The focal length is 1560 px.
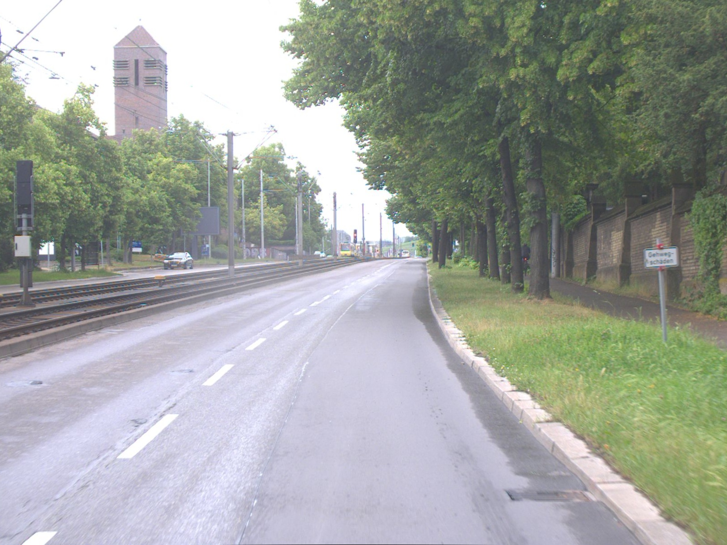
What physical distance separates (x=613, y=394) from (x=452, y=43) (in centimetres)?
2427

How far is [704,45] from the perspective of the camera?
27263mm

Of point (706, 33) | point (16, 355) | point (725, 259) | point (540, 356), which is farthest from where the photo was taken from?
point (725, 259)

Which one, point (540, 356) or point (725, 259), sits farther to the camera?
point (725, 259)

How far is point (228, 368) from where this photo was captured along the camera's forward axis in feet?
64.4

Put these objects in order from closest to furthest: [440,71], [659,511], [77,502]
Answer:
1. [659,511]
2. [77,502]
3. [440,71]

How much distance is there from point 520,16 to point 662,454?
941 inches

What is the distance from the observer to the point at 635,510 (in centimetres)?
869

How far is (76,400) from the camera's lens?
15597 mm

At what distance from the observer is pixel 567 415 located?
12807 mm

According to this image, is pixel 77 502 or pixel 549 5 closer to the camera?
pixel 77 502

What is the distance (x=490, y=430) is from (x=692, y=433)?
129 inches

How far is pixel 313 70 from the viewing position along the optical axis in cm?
4274

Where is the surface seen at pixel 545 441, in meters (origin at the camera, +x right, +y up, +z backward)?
(1.46, -1.35, -12.58)

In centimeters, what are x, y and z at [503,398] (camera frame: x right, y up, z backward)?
(143, -129, -1597)

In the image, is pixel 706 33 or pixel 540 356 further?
pixel 706 33

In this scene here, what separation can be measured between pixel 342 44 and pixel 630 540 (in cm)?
2958

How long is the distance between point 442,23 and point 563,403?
21.8m

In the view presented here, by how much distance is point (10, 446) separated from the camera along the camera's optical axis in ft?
39.4

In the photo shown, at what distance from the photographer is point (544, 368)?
55.6ft

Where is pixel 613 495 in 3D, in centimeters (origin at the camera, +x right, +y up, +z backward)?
(151, -134, -940)

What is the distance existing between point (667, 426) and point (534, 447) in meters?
1.93

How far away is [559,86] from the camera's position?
31.9 m
